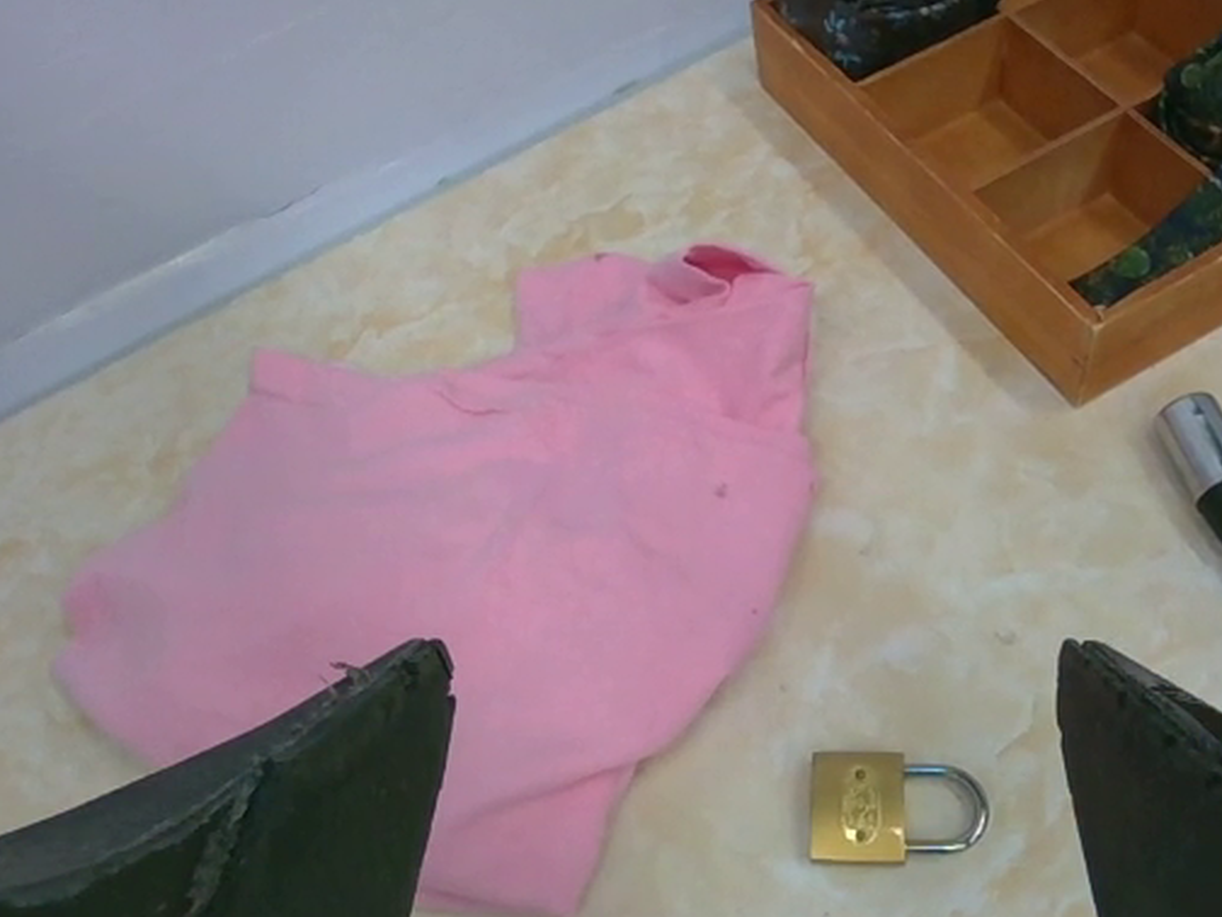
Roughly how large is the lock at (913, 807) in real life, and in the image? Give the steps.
Physical size: about 6.0 cm
Edge pixels: (811, 807), (988, 807)
Size in the image = 988 - 811 = 177 px
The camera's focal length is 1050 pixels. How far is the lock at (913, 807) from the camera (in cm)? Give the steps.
Depth = focal length * physical size / size in the image = 1050 * 6.0 / 177 = 35.6 cm
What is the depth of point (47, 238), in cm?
49.2
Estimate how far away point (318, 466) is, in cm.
43.6
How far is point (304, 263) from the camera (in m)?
0.534
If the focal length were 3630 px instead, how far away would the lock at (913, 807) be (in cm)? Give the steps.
Depth = focal length * physical size / size in the image = 3630 * 6.0 / 177 = 123.1 cm
